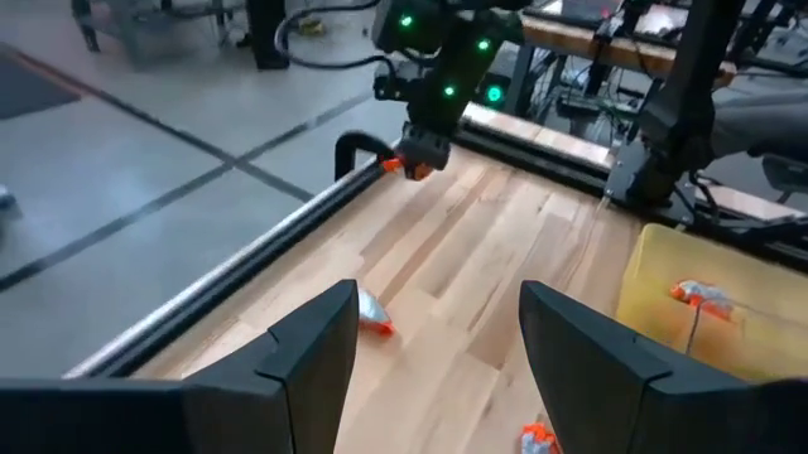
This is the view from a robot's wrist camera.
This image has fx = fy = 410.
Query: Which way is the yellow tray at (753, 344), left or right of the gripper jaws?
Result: Right
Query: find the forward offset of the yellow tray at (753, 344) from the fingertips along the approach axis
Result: 22.4 centimetres
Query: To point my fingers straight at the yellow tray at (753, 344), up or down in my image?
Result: Down
